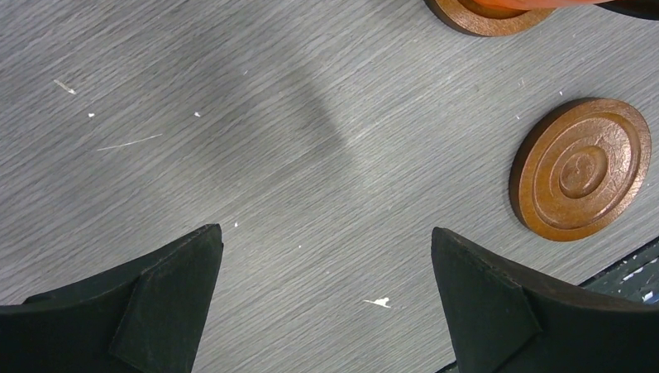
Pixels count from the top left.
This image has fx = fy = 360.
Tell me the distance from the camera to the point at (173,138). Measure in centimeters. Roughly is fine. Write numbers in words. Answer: twenty-one centimetres
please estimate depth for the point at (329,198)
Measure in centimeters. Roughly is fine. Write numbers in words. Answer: twenty-four centimetres
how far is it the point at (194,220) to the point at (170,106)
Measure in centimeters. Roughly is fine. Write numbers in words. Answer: seven centimetres
